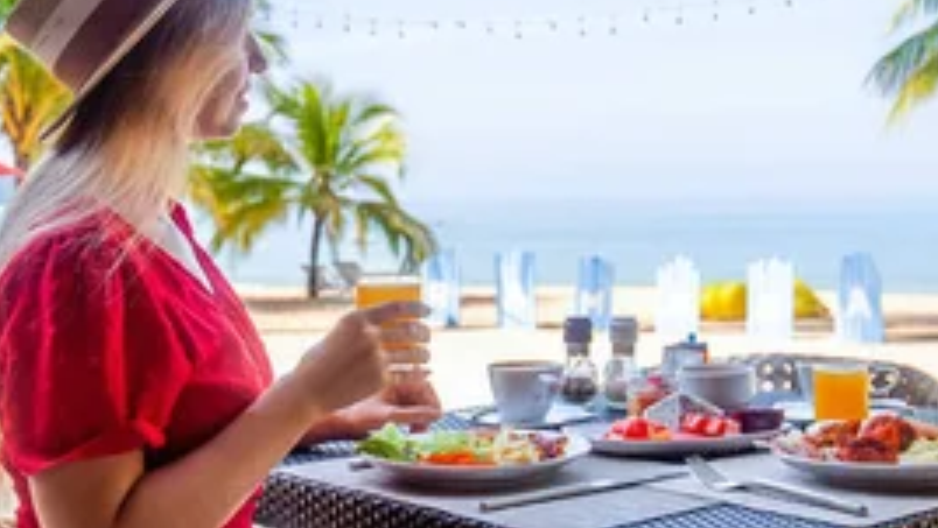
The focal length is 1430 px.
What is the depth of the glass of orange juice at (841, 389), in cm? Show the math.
Endpoints: (812, 391), (871, 391)
Physical size ≈ 8.3 cm
Apparent size = 871 - 812 = 59 px
Distance from the camera = focal length * physical size / apparent size = 1430 * 8.3 / 59 = 201.2 cm
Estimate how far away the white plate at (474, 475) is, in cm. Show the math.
Endpoints: (363, 469), (587, 452)
Physical size ≈ 26.4 cm
Apparent size = sqrt((587 - 363)^2 + (469 - 452)^2) = 225 px
Distance from the camera = focal length * physical size / apparent size = 1430 * 26.4 / 225 = 167.8 cm
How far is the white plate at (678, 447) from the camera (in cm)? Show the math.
Endpoints: (589, 450), (767, 447)
Physical size ≈ 23.5 cm
Apparent size = sqrt((767 - 589)^2 + (450 - 447)^2) = 178 px
Distance from the camera = focal length * physical size / apparent size = 1430 * 23.5 / 178 = 188.8 cm
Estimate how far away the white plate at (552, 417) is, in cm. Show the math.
Endpoints: (469, 415), (596, 415)
Physical size ≈ 20.1 cm
Apparent size = 596 - 469 = 127 px
Distance from the camera = focal length * physical size / apparent size = 1430 * 20.1 / 127 = 226.3 cm
